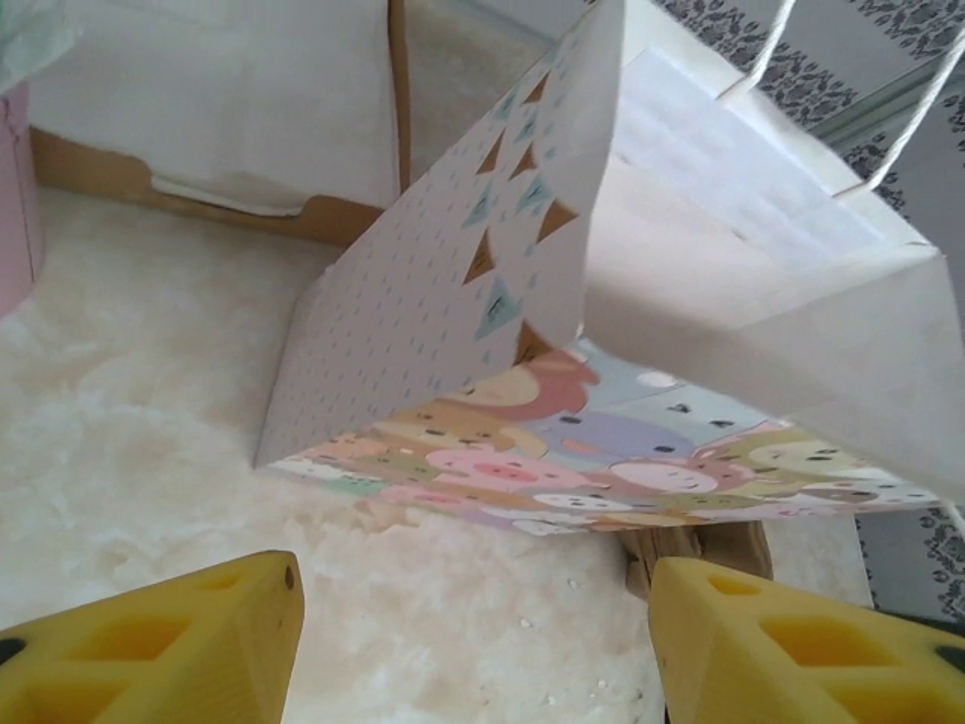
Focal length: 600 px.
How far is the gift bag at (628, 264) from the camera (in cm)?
28.9
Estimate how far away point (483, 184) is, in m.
0.183
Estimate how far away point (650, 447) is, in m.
0.179
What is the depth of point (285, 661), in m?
0.088
